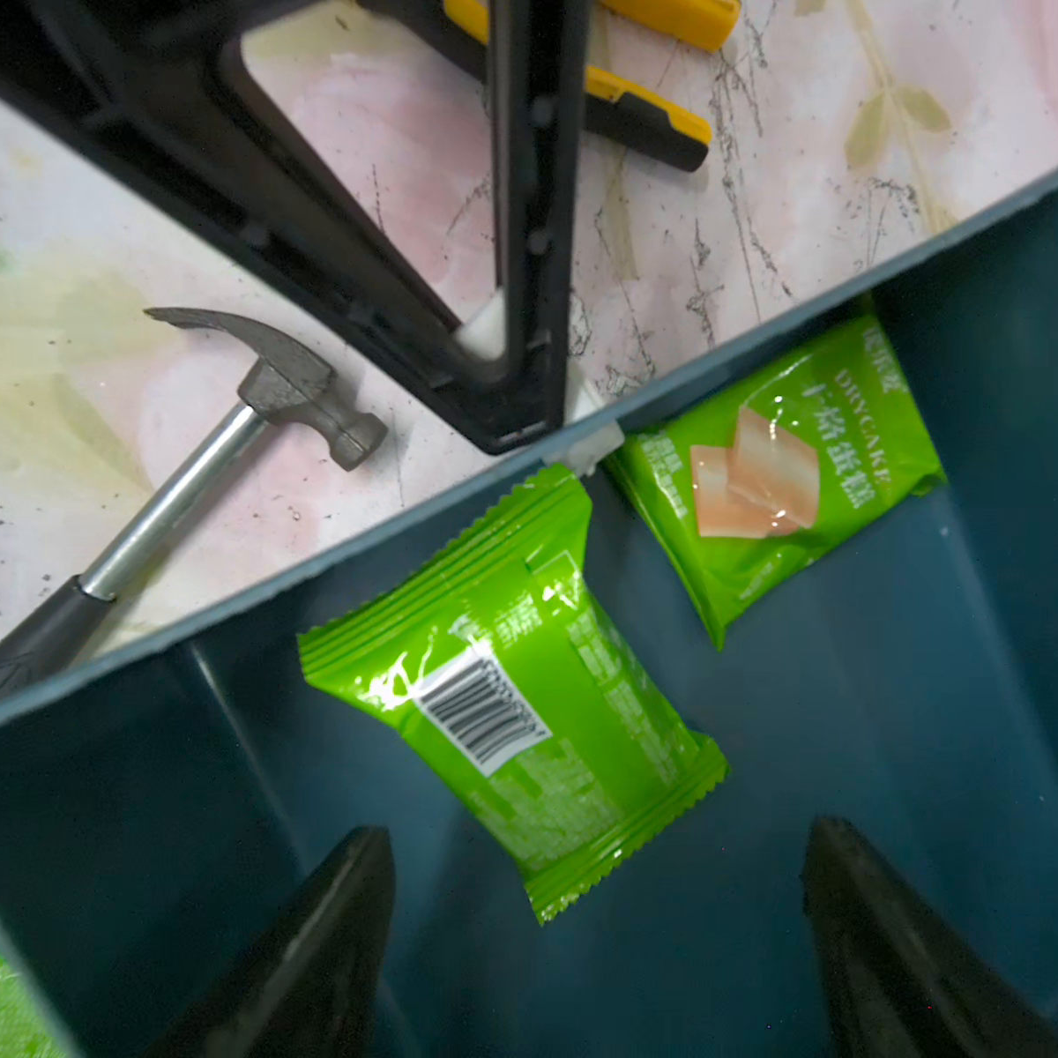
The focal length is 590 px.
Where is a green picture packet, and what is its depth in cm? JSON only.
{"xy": [773, 477], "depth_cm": 13.0}
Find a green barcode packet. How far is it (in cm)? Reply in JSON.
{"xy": [516, 696], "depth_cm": 10.3}
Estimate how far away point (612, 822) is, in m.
0.122
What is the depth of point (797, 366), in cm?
13.1
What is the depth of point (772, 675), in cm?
15.0
